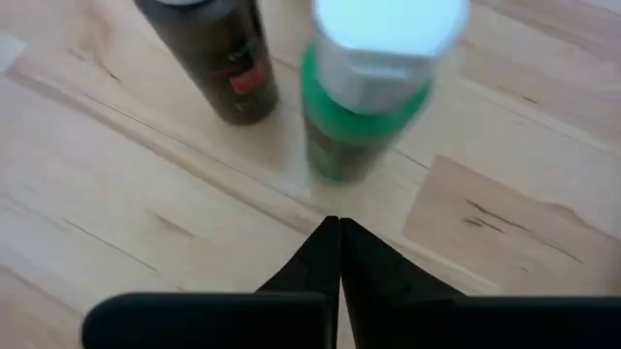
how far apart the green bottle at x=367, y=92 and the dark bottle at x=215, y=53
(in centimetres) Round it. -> 6
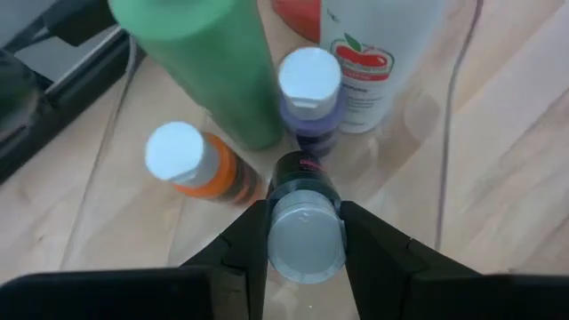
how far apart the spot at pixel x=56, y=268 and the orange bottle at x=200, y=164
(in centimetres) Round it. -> 20
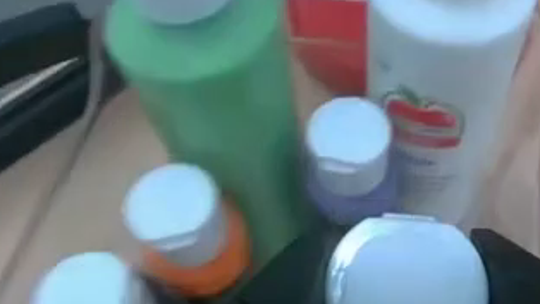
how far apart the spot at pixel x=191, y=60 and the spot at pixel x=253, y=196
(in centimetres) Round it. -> 7
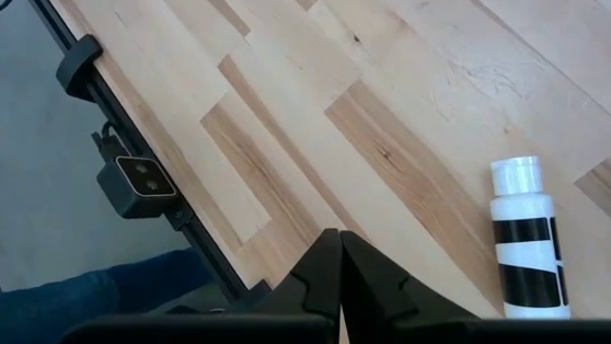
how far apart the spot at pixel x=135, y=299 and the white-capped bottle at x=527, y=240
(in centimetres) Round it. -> 86
